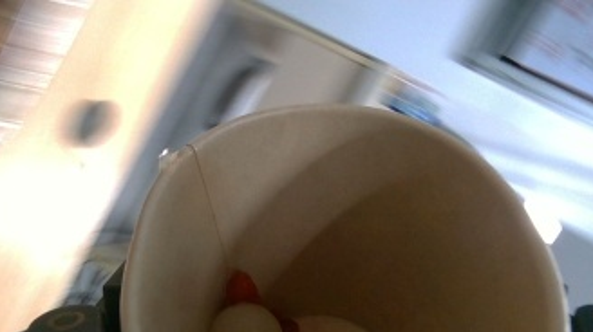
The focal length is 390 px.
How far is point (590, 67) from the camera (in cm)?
124.8
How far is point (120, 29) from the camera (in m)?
0.330
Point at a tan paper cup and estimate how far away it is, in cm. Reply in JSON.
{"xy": [342, 271], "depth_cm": 13.9}
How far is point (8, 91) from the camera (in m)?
0.268
